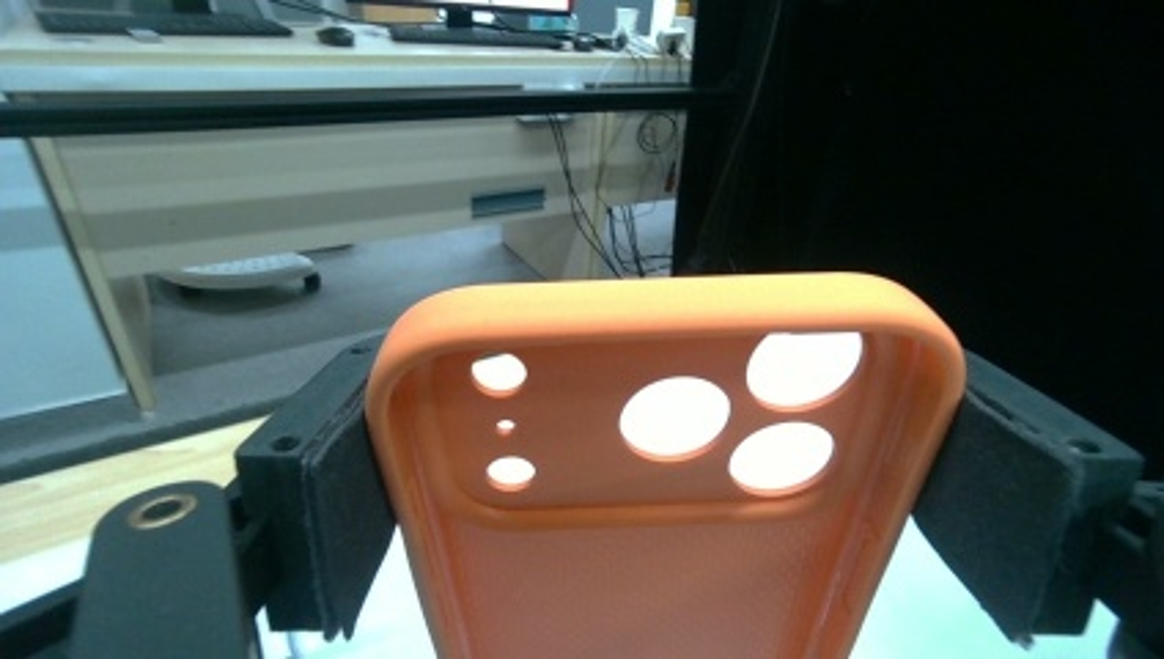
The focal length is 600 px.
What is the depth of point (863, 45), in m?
1.35
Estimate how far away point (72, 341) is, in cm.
118.2
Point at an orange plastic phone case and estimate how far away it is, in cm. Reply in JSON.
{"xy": [539, 421], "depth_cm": 8.4}
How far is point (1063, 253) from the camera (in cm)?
107.0
